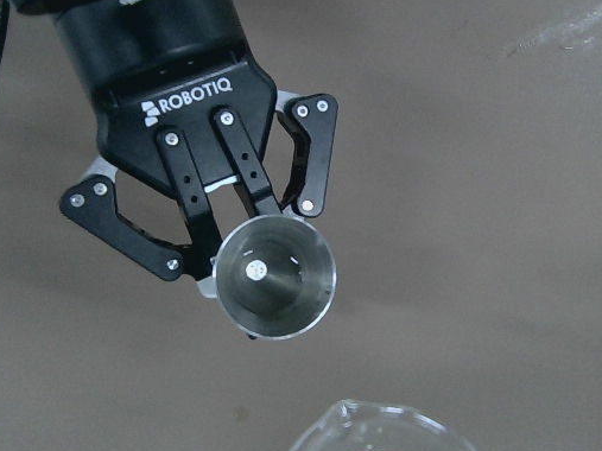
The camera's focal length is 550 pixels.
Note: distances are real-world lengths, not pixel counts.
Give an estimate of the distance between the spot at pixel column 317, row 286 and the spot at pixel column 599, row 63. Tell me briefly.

It comes to 43 centimetres.

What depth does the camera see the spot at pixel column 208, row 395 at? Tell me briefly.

The depth is 38 centimetres.

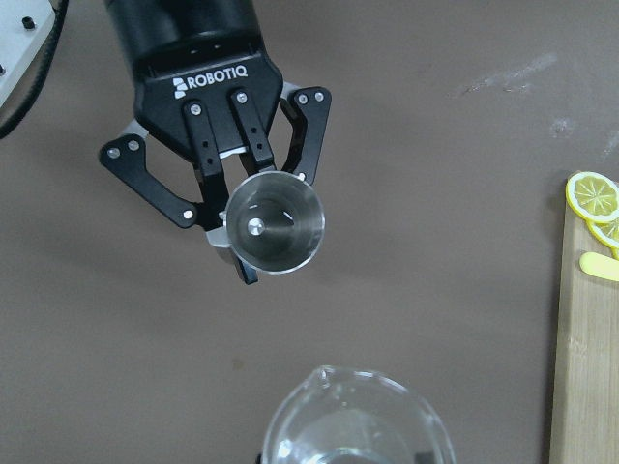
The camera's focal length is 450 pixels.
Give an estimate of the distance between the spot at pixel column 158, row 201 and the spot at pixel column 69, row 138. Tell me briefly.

It comes to 26 centimetres.

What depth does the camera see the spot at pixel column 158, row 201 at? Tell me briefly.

The depth is 22 centimetres.

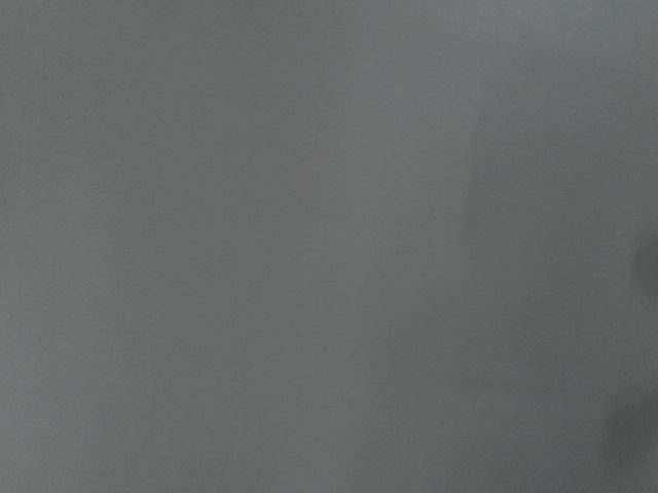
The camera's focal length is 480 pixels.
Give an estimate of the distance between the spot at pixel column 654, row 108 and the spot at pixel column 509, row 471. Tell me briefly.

It comes to 29 centimetres.

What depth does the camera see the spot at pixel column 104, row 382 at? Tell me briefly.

The depth is 31 centimetres.

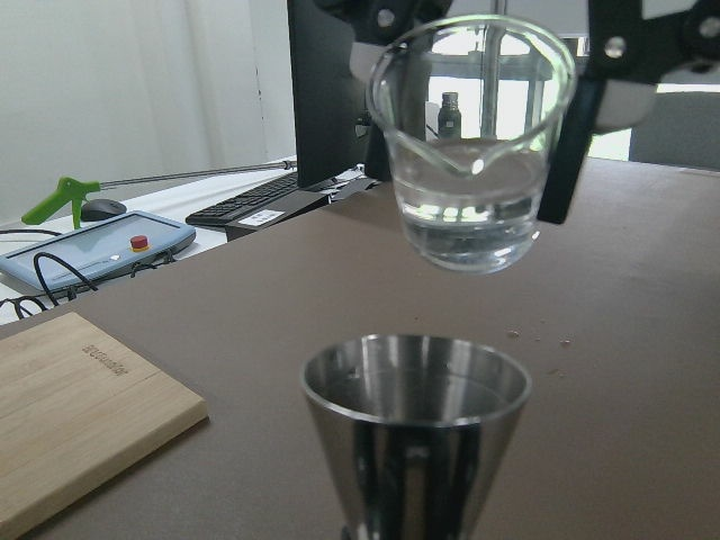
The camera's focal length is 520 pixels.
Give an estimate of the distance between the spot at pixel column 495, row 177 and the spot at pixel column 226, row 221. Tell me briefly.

It comes to 100 centimetres.

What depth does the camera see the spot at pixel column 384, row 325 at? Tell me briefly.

The depth is 53 centimetres.

